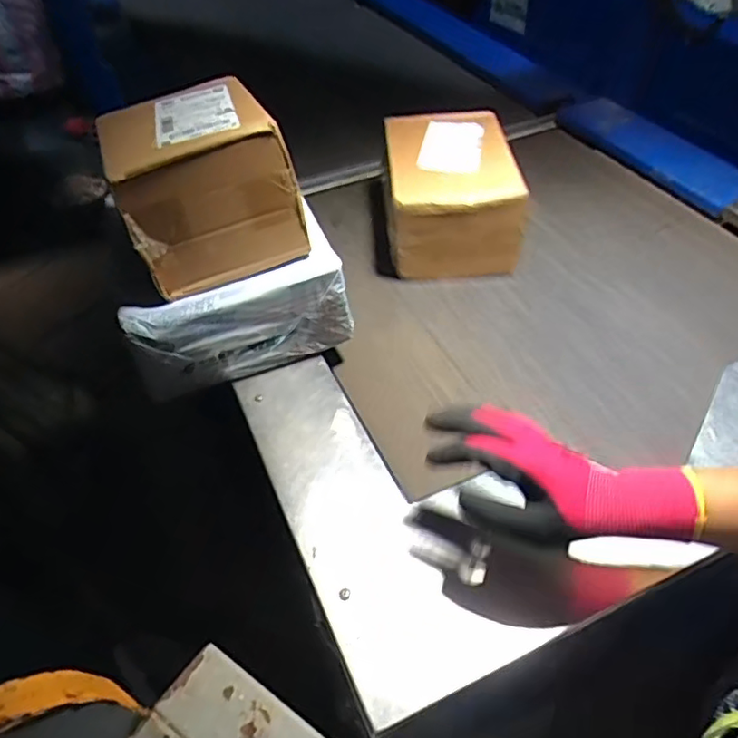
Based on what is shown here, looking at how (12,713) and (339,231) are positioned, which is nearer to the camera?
(12,713)

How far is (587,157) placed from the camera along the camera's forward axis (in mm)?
957

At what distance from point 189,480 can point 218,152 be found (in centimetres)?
110.7

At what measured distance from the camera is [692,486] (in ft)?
1.410

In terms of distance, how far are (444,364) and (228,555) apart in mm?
1078

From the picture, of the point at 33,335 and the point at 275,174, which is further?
the point at 33,335

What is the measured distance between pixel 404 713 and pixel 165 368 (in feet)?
1.296

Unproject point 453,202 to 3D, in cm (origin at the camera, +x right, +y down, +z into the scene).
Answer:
(10.5, -20.5, 73.7)

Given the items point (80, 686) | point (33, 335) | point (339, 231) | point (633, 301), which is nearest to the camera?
point (80, 686)

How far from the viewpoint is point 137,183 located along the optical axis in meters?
0.521

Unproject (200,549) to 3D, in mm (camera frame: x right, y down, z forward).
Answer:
(-433, 466, 1539)

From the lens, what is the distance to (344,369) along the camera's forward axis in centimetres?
71.3

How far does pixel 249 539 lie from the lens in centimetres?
154.8

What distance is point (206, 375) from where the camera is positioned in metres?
0.648

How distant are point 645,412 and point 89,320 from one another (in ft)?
6.518

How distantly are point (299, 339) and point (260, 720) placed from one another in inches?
14.23

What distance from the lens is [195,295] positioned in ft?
1.959

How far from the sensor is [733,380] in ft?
2.054

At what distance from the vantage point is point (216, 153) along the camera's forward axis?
20.51 inches

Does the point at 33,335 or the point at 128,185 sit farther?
the point at 33,335

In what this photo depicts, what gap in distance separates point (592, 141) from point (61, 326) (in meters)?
1.838

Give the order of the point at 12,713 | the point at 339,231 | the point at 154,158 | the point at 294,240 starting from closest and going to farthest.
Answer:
1. the point at 12,713
2. the point at 154,158
3. the point at 294,240
4. the point at 339,231

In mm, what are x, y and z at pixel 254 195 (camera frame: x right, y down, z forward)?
(-108, -163, 561)
